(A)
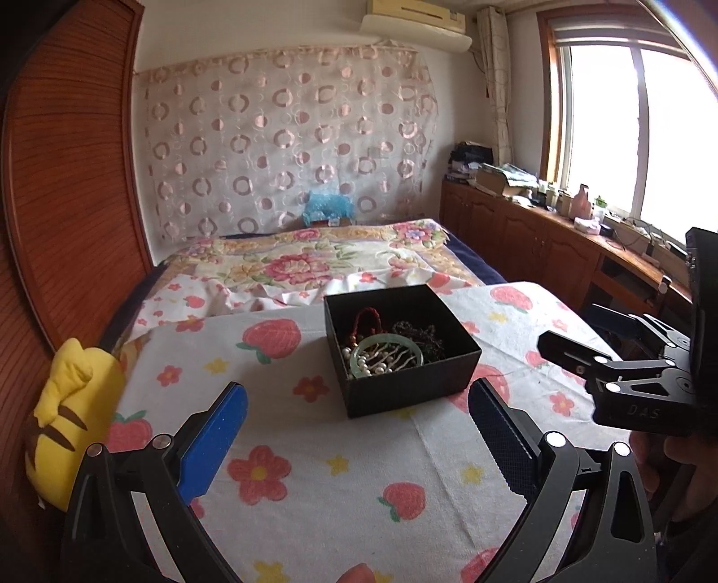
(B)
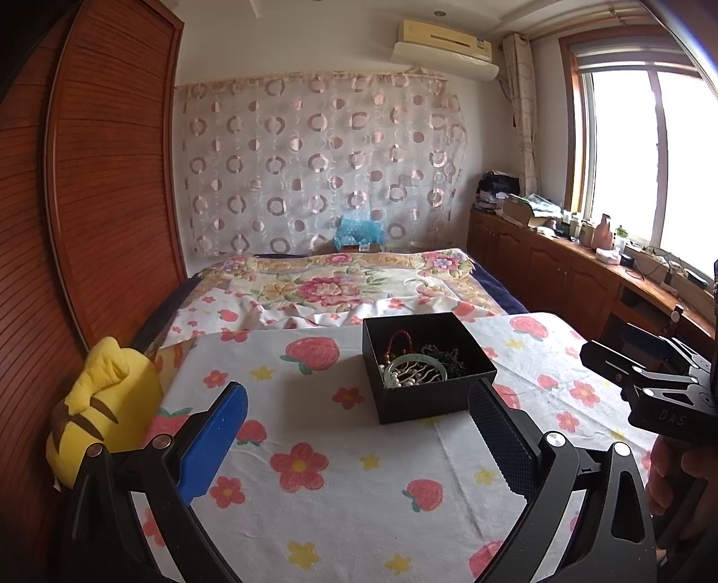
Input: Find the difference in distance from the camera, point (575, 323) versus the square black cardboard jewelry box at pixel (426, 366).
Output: 85.3 cm
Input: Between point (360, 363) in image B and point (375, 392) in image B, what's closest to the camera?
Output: point (375, 392) in image B
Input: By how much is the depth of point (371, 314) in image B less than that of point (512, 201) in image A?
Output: 44.0 cm
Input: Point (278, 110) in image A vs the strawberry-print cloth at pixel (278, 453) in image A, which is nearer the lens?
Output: the strawberry-print cloth at pixel (278, 453) in image A
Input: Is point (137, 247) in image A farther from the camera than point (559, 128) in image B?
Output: no
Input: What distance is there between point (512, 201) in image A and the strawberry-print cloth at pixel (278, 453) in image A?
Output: 178.9 cm
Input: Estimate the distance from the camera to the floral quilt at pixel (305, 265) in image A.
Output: 114.3 cm
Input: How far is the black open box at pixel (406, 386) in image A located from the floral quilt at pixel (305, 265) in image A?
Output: 98.0 cm
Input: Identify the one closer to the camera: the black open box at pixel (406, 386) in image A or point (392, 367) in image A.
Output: the black open box at pixel (406, 386) in image A
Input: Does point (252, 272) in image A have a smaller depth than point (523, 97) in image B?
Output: yes
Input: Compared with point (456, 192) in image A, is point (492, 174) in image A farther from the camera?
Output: no
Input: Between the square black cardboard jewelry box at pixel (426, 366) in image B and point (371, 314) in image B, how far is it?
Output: 68.2 cm
